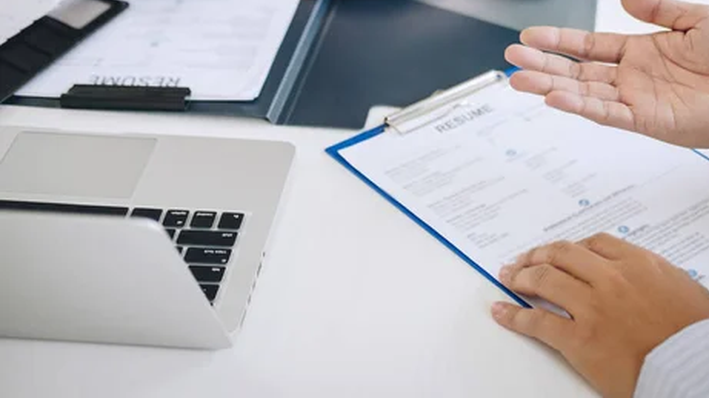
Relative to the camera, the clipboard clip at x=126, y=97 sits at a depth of 43.7 in.
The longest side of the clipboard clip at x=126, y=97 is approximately 3.9 in.
